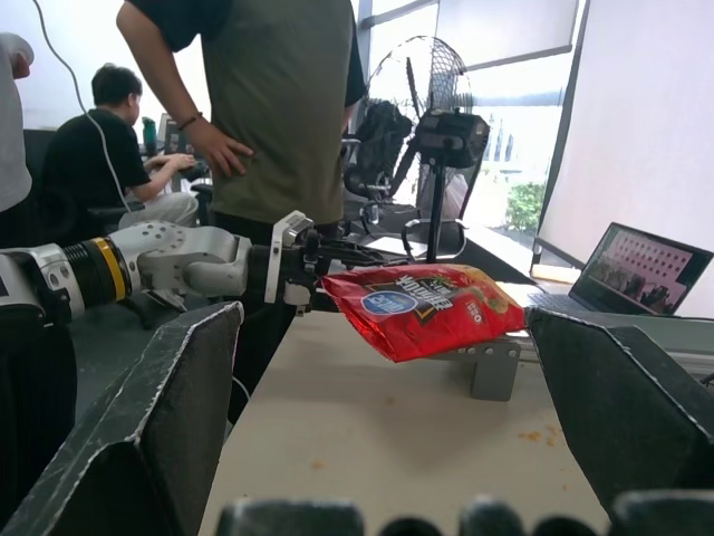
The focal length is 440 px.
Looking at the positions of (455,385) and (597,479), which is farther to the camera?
(455,385)

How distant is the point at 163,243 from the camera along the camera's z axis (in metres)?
0.408

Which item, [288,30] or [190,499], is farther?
[288,30]

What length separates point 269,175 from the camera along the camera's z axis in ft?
3.133

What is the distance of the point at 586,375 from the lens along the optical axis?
0.081 meters

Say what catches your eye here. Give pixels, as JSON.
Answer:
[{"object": "standing fan", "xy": [445, 140]}]

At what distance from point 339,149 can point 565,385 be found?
97.0cm

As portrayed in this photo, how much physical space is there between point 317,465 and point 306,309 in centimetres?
15.8

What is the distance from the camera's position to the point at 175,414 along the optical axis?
66 mm

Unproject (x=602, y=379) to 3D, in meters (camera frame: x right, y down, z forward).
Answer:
(0.044, 0.019, 0.076)

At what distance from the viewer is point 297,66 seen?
36.33 inches

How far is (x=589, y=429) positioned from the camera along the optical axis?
0.263 ft

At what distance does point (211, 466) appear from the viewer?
0.081m

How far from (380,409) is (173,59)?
2.718 ft

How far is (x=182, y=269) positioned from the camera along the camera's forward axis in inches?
16.10

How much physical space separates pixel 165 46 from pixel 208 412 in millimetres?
994

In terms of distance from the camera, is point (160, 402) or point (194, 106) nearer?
point (160, 402)

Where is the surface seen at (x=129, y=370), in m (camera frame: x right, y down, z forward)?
(-0.034, 0.016, 0.067)
